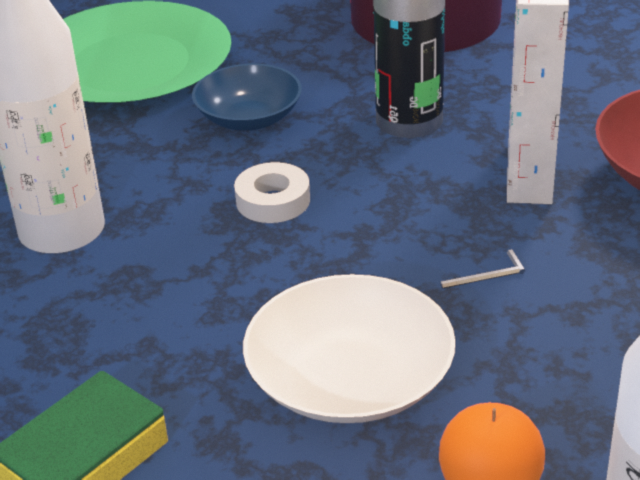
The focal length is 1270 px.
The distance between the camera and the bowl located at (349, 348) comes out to 38.1 in.
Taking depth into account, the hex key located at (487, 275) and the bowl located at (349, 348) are 5.5 in apart.
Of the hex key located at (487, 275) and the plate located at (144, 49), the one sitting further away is the plate.
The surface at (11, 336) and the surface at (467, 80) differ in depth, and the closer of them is the surface at (11, 336).
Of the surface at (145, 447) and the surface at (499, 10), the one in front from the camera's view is the surface at (145, 447).
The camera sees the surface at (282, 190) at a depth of 45.0 in.
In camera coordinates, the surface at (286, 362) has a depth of 37.5 in.
